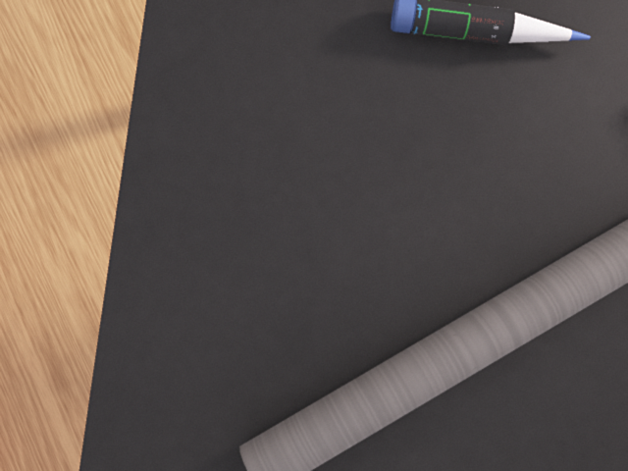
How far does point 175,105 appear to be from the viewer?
0.317 metres

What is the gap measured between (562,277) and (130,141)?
0.210 m

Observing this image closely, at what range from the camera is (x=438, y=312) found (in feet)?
1.027

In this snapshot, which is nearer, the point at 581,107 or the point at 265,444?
the point at 265,444

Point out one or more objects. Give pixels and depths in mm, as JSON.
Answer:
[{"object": "marker", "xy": [474, 23], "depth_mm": 309}]

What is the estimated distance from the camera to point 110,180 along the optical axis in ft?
1.888

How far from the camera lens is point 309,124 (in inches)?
12.54

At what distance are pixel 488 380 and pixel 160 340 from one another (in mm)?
156

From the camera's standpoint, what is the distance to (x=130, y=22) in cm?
58.8

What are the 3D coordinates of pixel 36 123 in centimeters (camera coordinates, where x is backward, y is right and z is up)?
(-57.7, -24.4, 9.9)

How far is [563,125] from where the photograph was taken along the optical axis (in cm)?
32.3

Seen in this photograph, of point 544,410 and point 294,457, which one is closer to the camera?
point 294,457

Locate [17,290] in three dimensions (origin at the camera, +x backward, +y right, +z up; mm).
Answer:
(-565, -256, -48)

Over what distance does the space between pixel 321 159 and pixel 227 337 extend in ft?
0.315

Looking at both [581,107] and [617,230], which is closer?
[617,230]

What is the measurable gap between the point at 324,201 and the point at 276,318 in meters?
0.060

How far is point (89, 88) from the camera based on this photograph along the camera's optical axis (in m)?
0.582

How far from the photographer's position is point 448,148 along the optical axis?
1.050ft
